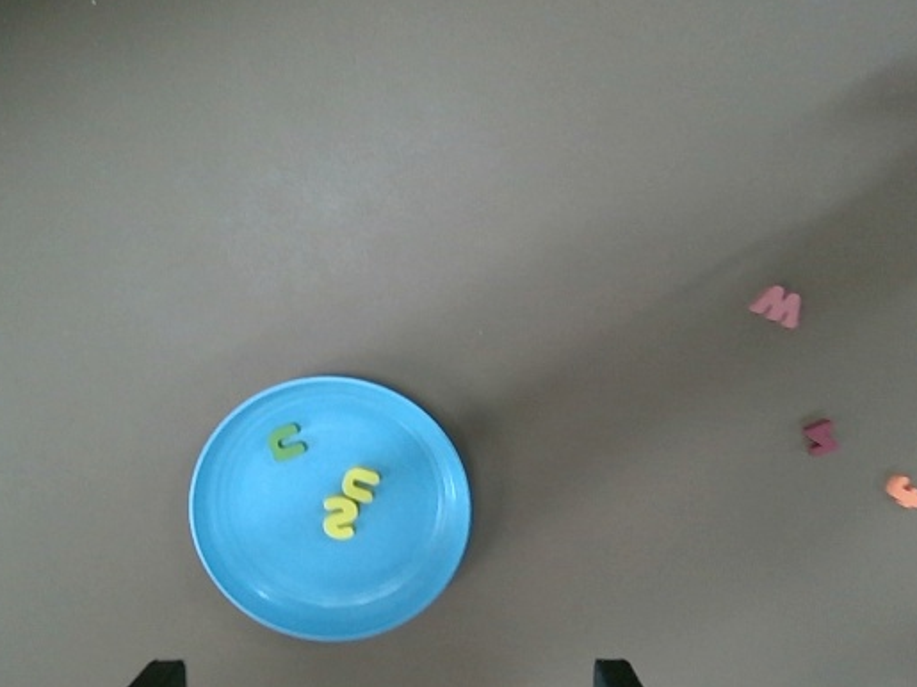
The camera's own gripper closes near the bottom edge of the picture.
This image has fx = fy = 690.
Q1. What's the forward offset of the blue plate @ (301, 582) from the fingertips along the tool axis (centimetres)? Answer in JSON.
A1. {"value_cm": 34.3}

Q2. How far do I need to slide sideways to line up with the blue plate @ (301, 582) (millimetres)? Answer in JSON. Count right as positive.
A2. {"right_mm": -91}

